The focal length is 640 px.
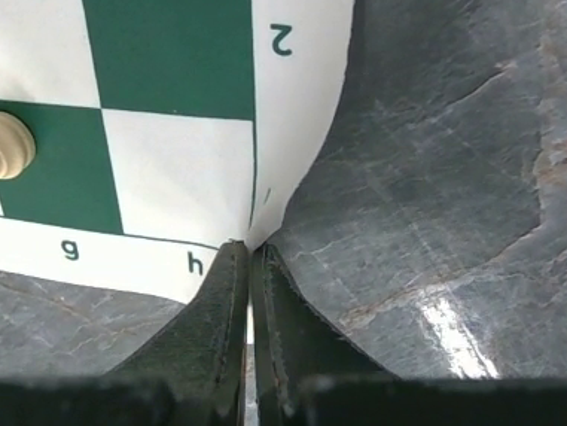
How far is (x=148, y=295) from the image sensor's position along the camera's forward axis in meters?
0.183

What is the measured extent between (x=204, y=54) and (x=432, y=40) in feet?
0.153

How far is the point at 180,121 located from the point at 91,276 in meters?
0.063

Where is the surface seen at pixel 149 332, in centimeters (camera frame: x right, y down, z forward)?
(-4.0, 3.6, 19.2)

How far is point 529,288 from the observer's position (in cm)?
15.0

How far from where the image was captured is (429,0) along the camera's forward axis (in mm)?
118

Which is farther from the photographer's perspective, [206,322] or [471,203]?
[471,203]

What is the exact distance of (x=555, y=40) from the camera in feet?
0.384

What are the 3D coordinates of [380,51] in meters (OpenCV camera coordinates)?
(0.019, -0.032, 0.126)

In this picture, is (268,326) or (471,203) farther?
(471,203)

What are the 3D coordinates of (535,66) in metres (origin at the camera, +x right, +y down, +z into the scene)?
(0.047, -0.028, 0.121)

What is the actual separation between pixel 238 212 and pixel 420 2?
6.6 centimetres

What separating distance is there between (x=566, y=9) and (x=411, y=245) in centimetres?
6.1

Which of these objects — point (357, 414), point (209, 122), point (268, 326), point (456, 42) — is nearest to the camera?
point (357, 414)

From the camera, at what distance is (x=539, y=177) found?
0.134 meters

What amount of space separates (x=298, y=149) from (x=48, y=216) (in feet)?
0.248

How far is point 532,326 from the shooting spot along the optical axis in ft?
0.514

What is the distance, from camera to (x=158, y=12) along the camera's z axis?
131 millimetres

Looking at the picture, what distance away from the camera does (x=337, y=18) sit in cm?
12.4

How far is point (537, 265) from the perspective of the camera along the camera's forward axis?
0.146 metres

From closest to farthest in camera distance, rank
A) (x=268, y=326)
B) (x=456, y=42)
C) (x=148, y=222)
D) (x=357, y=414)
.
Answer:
1. (x=357, y=414)
2. (x=268, y=326)
3. (x=456, y=42)
4. (x=148, y=222)

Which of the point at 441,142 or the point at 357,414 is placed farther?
the point at 441,142

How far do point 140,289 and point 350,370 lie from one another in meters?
0.113
